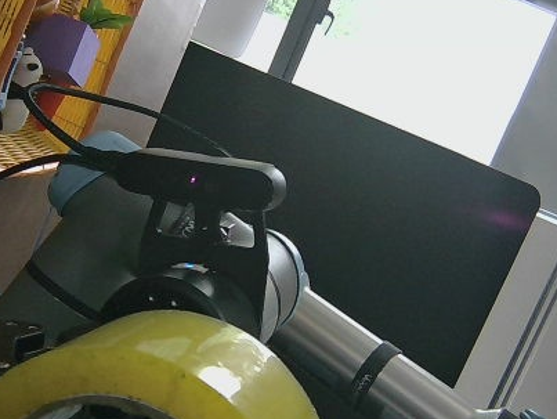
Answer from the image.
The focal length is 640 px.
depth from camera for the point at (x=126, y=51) 1052 mm
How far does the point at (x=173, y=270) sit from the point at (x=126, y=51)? 784 mm
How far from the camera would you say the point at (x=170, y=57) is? 1312 mm
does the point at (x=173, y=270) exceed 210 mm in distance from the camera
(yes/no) yes
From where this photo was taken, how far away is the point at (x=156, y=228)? 369 mm
